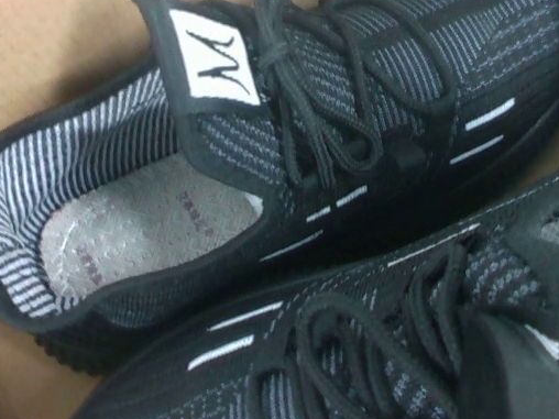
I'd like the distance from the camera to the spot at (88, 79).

roughly 24.2 cm

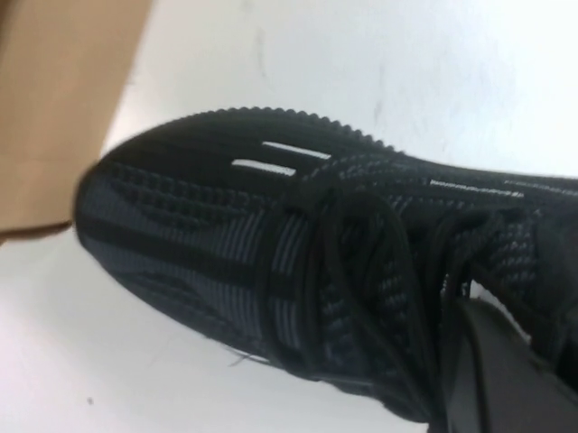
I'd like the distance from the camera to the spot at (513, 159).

roughly 29.9 cm

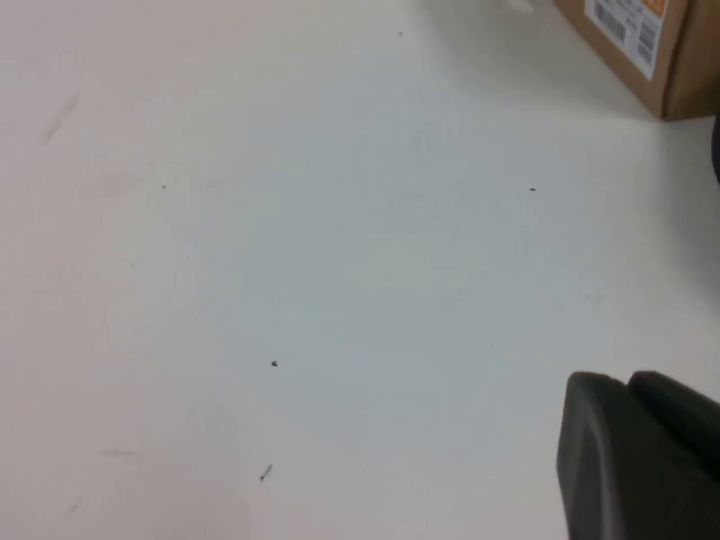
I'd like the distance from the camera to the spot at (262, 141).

roughly 43.9 cm

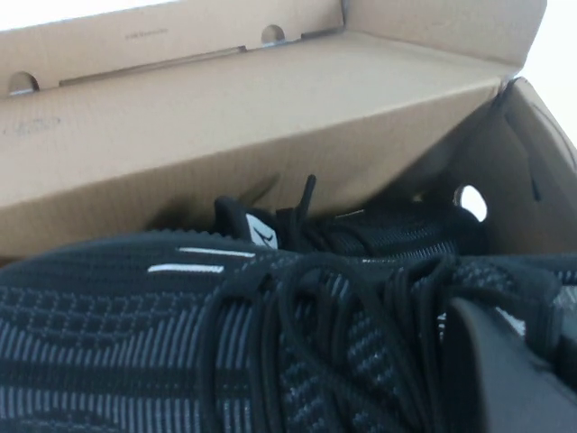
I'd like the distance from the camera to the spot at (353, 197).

roughly 34.1 cm

